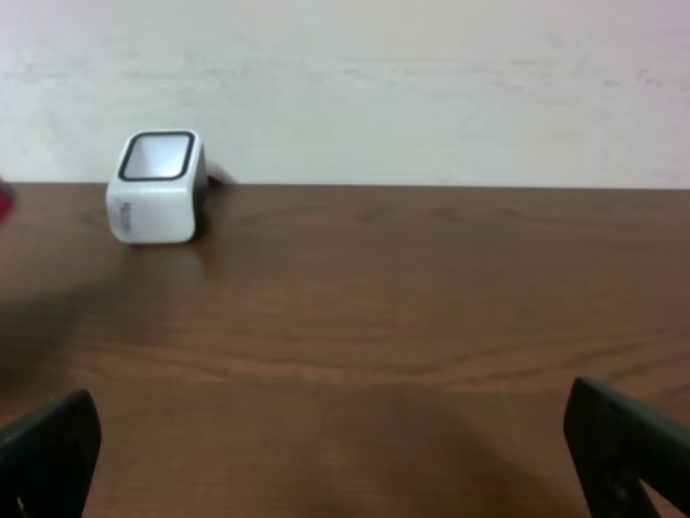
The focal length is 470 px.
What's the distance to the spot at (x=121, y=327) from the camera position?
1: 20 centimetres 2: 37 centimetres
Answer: 2
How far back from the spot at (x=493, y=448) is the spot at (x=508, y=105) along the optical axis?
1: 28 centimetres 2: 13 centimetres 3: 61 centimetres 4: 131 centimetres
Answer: 1
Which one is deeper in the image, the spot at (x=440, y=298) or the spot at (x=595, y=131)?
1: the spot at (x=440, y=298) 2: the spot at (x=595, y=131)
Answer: 2
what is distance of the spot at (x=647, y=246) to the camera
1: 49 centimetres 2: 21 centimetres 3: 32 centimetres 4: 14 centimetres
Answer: 1
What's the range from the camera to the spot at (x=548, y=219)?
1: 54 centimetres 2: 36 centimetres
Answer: 1
